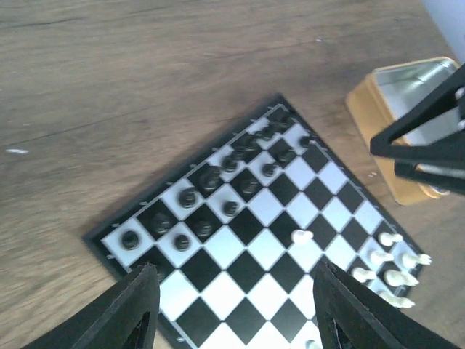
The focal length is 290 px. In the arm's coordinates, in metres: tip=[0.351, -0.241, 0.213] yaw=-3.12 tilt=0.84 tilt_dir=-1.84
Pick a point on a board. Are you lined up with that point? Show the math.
Board: at (236, 287)
Where the gripper would land if lowered straight down: (176, 282)
Error right in the picture ≈ 0.058 m
Error up in the picture ≈ -0.004 m
Picture right, in the arm's axes = (cos(yaw), sin(yaw)) = (cos(-3.12), sin(-3.12)) = (-1.000, -0.022)
Picture up, in the arm's axes = (-sin(yaw), cos(yaw)) = (0.022, -1.000)
Move = error right * picture right + error up * picture up = 0.058 * (-1.000, -0.022) + (-0.004) * (0.022, -1.000) = (-0.058, 0.003) m
Goal = tip + move = (0.351, -0.241) + (-0.058, 0.003) = (0.293, -0.238) m
Distance to move = sqrt((-0.058)^2 + 0.003^2) = 0.058 m
Lined up (within 0.02 m)? 0.058 >= 0.02, so no
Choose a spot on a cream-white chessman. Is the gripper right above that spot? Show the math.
Cream-white chessman: at (409, 259)
Where the gripper would land if lowered straight down: (176, 282)
Error right in the picture ≈ 0.273 m
Error up in the picture ≈ 0.023 m
Picture right, in the arm's axes = (cos(yaw), sin(yaw)) = (cos(-3.12), sin(-3.12)) = (-1.000, -0.022)
Picture up, in the arm's axes = (-sin(yaw), cos(yaw)) = (0.022, -1.000)
Move = error right * picture right + error up * picture up = 0.273 * (-1.000, -0.022) + 0.023 * (0.022, -1.000) = (-0.272, -0.029) m
Goal = tip + move = (0.351, -0.241) + (-0.272, -0.029) = (0.079, -0.270) m
Distance to move = sqrt((-0.272)^2 + (-0.029)^2) = 0.274 m
Lined up (within 0.02 m)? 0.274 >= 0.02, so no
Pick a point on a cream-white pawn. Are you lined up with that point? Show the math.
Cream-white pawn: at (394, 278)
Where the gripper would land if lowered straight down: (176, 282)
Error right in the picture ≈ 0.243 m
Error up in the picture ≈ 0.003 m
Picture right, in the arm's axes = (cos(yaw), sin(yaw)) = (cos(-3.12), sin(-3.12)) = (-1.000, -0.022)
Picture up, in the arm's axes = (-sin(yaw), cos(yaw)) = (0.022, -1.000)
Move = error right * picture right + error up * picture up = 0.243 * (-1.000, -0.022) + 0.003 * (0.022, -1.000) = (-0.243, -0.008) m
Goal = tip + move = (0.351, -0.241) + (-0.243, -0.008) = (0.108, -0.249) m
Distance to move = sqrt((-0.243)^2 + (-0.008)^2) = 0.243 m
Lined up (within 0.02 m)? 0.243 >= 0.02, so no
